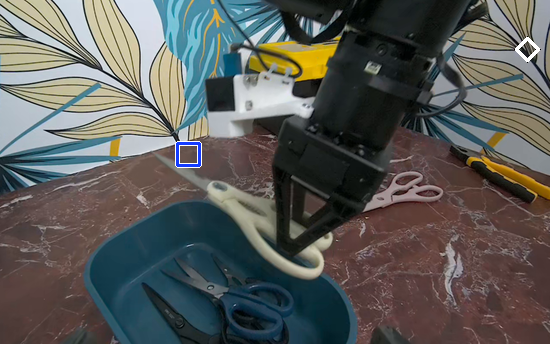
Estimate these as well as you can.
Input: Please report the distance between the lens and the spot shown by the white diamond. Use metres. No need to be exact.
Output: ~0.63 meters.
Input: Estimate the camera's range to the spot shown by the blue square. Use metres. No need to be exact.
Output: ~0.61 meters.
